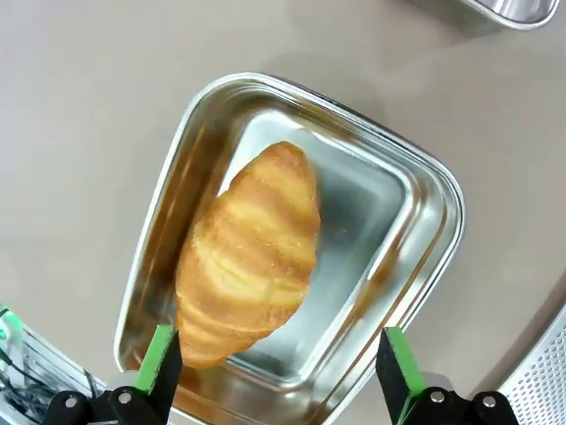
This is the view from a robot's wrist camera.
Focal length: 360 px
how far away is the spot at pixel (358, 419) from the camera in this shot
I need it in m. No need to be exact.
=> 0.24 m
What's the depth to the croissant located at (248, 253), in m? No need to be exact.
=> 0.16 m
Tell me the distance from the viewpoint to the spot at pixel (371, 64). I need it in m. No need to be exact.
=> 0.18 m
The spot at pixel (24, 178) vs the spot at pixel (265, 292): is the first one nearer the camera?
=> No
Find the depth of the spot at pixel (18, 106). I need it in m. No need to be exact.
=> 0.21 m
The spot at pixel (348, 331) — depth, in m? No need to be exact.
=> 0.20 m
Looking at this photo, what's the depth of the spot at pixel (297, 368), in m? No need to be exact.
=> 0.22 m
